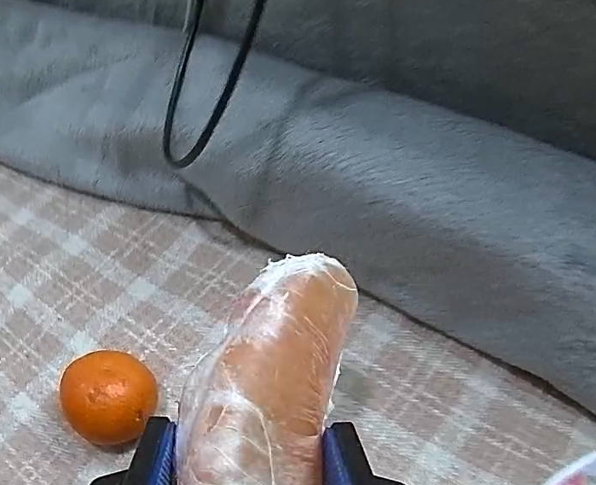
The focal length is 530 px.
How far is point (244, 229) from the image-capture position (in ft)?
0.762

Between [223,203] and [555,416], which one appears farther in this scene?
[223,203]

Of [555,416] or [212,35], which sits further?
[212,35]

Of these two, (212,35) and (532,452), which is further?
(212,35)

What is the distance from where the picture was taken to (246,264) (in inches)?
9.15

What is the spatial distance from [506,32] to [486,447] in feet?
0.486

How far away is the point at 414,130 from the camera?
0.608 feet

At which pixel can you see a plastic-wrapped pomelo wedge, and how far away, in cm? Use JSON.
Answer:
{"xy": [271, 455], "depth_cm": 9.9}

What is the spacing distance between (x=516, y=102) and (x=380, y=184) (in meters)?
0.062

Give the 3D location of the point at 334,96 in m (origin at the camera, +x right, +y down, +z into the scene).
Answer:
(0.015, -0.057, 0.198)

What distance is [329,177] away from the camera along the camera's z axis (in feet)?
0.631

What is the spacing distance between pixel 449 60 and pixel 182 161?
4.44 inches

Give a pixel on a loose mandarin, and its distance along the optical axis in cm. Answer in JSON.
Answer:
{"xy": [107, 397], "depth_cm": 16.6}

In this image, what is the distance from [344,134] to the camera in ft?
0.627

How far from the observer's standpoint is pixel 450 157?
0.178m

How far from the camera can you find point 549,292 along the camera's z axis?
0.540 feet

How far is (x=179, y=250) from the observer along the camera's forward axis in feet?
0.792

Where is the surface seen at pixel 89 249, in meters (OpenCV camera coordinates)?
(-0.102, 0.002, 0.245)

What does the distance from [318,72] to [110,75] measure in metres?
0.113
